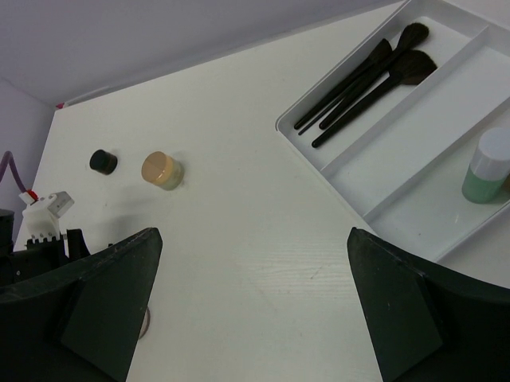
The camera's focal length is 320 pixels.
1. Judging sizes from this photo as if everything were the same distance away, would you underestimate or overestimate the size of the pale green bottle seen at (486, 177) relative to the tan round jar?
overestimate
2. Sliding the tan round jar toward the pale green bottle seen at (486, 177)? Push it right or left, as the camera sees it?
right
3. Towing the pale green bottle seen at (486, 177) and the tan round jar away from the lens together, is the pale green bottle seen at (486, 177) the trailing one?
yes
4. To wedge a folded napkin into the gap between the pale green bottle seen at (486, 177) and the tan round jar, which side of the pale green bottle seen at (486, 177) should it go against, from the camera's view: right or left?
left
